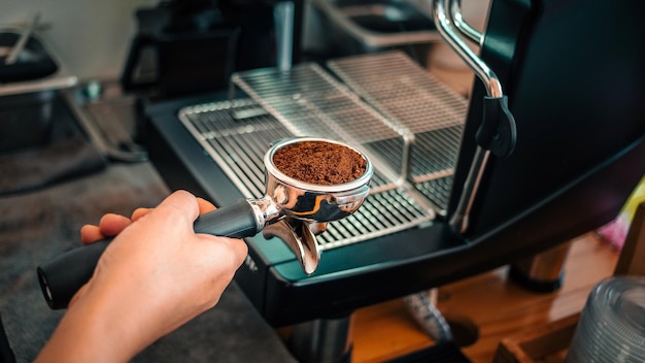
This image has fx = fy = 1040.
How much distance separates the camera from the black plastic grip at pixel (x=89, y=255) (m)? Close to 0.580 m.
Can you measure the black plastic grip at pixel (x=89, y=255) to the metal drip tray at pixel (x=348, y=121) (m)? Best guess: 0.375 m.
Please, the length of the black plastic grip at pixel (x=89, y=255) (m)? 0.125 m.
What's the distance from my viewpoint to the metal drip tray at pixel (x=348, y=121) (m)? Approximately 0.909 m.
